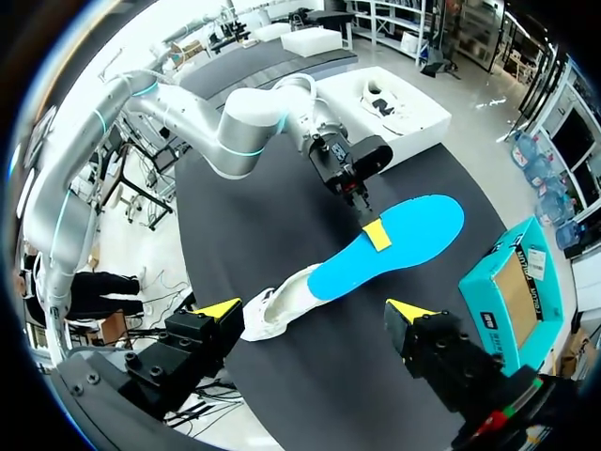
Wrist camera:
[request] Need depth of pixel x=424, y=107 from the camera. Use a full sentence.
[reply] Pixel x=424, y=107 has a depth from the camera of 49.5 centimetres.
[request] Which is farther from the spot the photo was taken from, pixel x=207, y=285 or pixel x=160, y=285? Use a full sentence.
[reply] Of the pair pixel x=207, y=285 and pixel x=160, y=285, the one farther out is pixel x=160, y=285.
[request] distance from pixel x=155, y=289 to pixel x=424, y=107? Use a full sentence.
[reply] Taking depth into account, pixel x=155, y=289 and pixel x=424, y=107 are 235.3 centimetres apart.
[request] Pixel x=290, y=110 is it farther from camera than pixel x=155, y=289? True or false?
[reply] False
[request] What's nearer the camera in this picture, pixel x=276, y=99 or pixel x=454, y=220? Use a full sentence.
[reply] Checking pixel x=276, y=99 against pixel x=454, y=220, the one with less depth is pixel x=454, y=220.
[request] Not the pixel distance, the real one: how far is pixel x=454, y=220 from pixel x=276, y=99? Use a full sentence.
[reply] distance from pixel x=454, y=220 to pixel x=276, y=99 is roughly 33.6 centimetres
